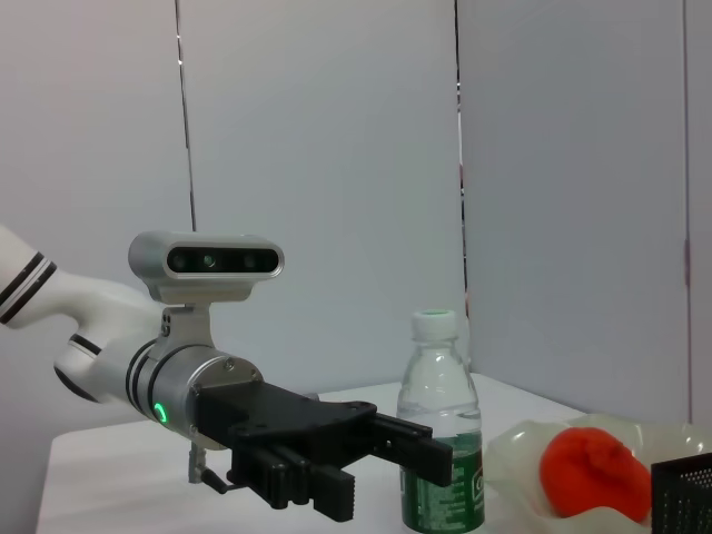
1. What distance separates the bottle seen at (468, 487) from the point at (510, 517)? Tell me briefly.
Close to 11.3 cm.
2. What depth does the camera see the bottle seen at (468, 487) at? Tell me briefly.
Depth: 46.3 cm.
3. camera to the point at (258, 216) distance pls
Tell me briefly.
It's about 92.2 cm away.
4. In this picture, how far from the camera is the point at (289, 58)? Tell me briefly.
Roughly 92.0 cm from the viewpoint.
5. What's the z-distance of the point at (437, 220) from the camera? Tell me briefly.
101.8 cm.
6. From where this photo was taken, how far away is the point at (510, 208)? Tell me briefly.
It's about 92.8 cm away.
